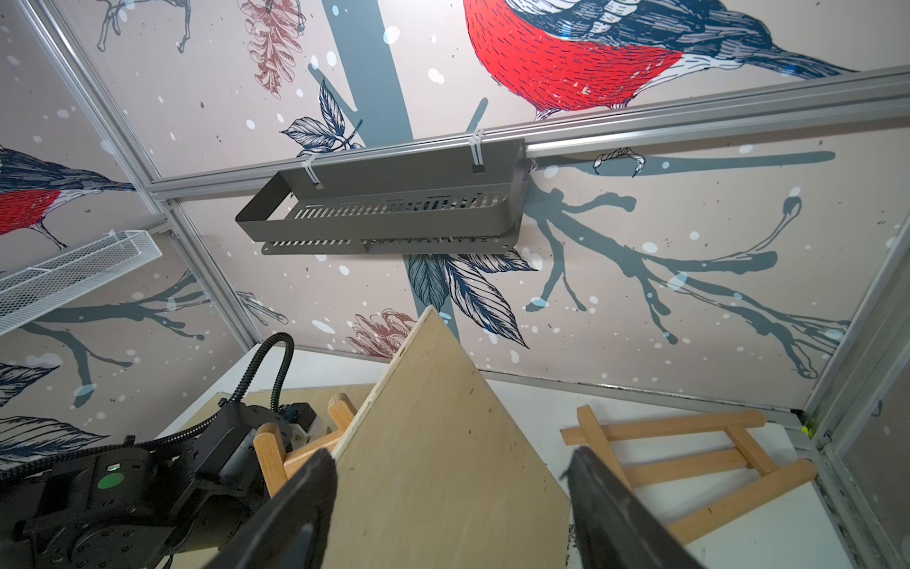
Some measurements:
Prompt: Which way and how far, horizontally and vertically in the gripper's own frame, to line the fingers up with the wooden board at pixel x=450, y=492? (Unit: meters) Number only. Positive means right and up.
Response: -0.003, -0.164

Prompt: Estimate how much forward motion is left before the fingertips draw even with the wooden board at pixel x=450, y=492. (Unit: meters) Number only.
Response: 0.093

